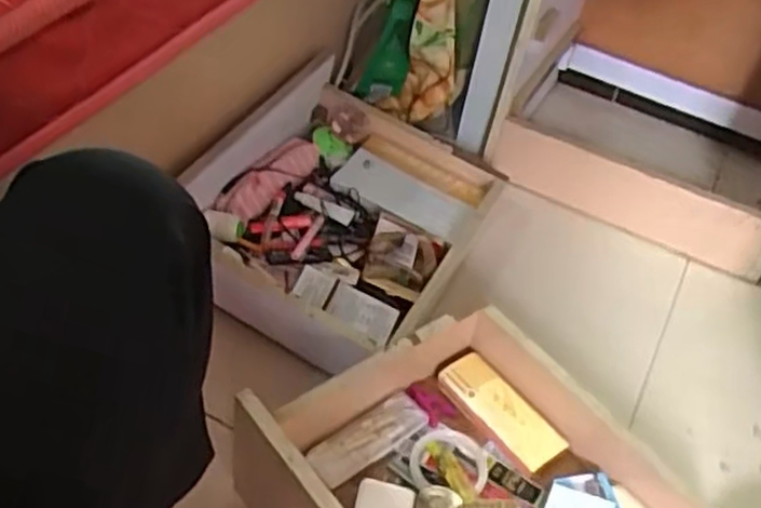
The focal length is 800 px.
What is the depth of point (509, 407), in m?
0.83
